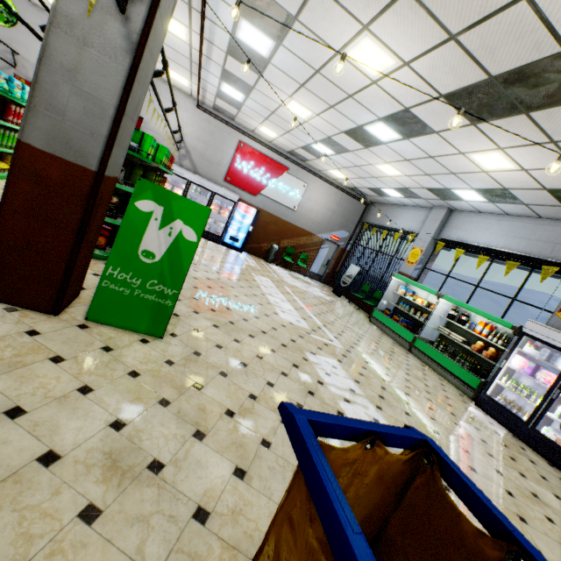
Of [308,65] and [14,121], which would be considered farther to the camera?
[14,121]

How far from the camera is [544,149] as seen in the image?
4.98 m

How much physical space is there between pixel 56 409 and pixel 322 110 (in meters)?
8.02

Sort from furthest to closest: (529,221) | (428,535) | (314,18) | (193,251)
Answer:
(529,221)
(314,18)
(193,251)
(428,535)

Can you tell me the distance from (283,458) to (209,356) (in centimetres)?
153

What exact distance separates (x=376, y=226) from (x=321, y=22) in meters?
10.2

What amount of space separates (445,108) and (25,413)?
6985 mm

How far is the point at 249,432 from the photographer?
8.56 ft

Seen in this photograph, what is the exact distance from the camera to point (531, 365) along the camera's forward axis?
6.03 metres

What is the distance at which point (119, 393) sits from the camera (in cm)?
238

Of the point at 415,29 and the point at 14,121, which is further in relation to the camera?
the point at 14,121

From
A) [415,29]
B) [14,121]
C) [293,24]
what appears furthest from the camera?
[14,121]

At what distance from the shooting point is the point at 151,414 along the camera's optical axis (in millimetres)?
2320

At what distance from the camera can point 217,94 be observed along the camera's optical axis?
963 centimetres

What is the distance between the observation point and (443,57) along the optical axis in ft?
13.3

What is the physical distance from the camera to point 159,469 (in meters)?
1.92

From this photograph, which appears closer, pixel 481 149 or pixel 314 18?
pixel 314 18

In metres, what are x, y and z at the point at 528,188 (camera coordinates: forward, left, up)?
(6.47, -5.71, 2.13)

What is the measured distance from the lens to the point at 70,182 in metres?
2.65

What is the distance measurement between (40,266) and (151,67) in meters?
2.33

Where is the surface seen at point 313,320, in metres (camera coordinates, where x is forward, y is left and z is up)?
(7.35, -0.86, -1.05)

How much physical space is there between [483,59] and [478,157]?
2870 mm

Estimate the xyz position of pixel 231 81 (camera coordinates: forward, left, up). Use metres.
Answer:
(8.09, 1.40, 5.75)
